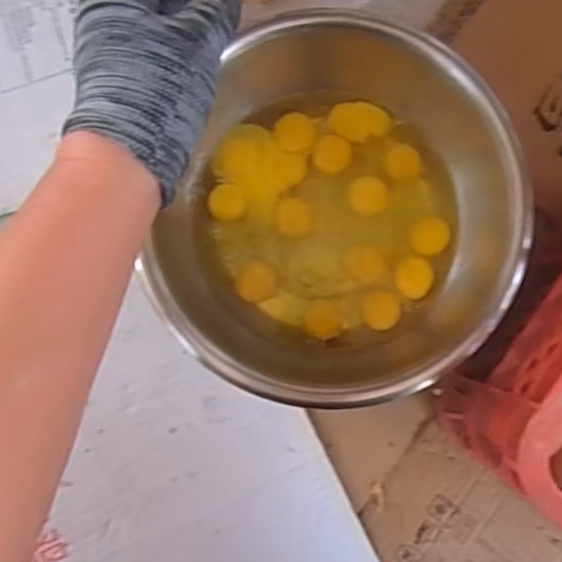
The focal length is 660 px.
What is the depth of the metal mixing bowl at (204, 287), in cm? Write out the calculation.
Opposite edges: (336, 10), (336, 408)
Physical span ≈ 28.5 cm
Span in the image = 408 - 10 = 398 px
Depth = focal length × physical span / span in the image = 660 × 28.5 / 398 = 47.3 cm
